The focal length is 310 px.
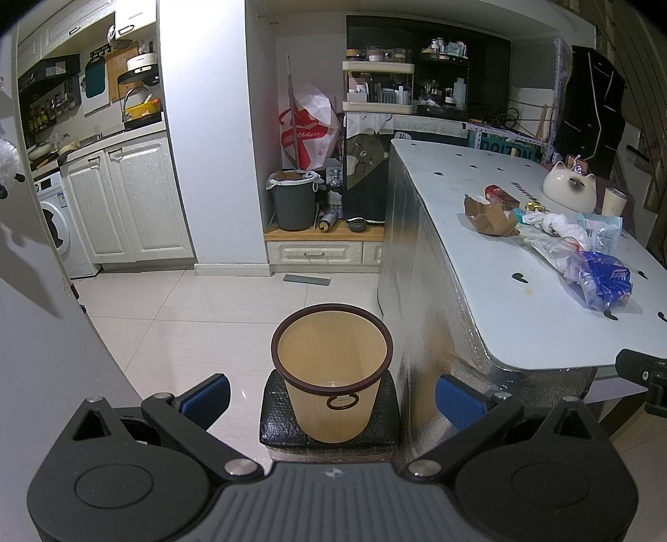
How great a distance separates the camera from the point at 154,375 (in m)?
1.145

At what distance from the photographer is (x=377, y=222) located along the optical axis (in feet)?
5.118

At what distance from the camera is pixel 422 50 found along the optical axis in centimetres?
102.2

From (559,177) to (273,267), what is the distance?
140.5 centimetres

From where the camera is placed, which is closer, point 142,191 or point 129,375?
point 129,375

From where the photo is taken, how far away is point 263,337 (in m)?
1.321

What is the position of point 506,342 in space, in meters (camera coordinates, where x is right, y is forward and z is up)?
(0.182, 0.291, -0.040)

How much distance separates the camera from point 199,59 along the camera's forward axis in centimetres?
93.9

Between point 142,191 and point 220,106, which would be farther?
point 142,191

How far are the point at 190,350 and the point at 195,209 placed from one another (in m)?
0.717

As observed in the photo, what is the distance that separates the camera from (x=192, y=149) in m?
1.224

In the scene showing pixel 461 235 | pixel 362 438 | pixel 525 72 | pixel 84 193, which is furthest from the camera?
pixel 84 193

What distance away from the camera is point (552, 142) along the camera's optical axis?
1.065 metres

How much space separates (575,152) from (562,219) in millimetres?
1111

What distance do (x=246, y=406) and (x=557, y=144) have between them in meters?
1.806

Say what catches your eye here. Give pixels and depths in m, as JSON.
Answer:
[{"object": "empty tan bin", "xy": [332, 371], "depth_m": 0.811}, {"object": "table", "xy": [477, 238], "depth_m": 0.472}]

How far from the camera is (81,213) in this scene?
4.643ft

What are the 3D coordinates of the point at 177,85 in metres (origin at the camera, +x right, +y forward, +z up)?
(-0.708, 1.011, 0.991)
